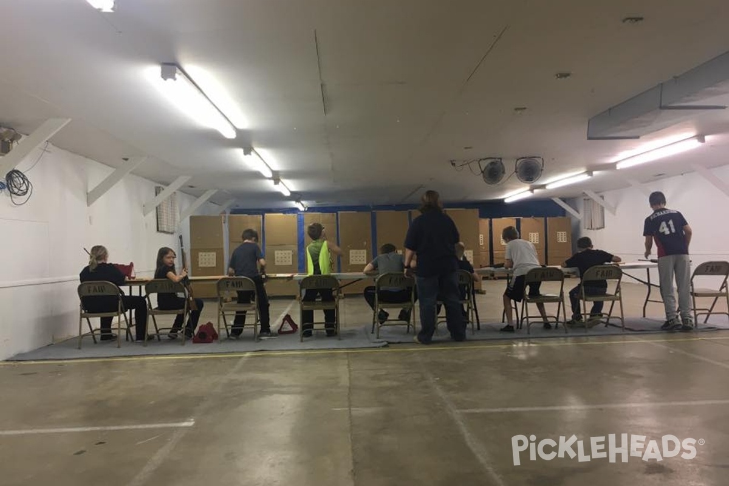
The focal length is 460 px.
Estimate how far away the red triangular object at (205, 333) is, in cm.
596.1
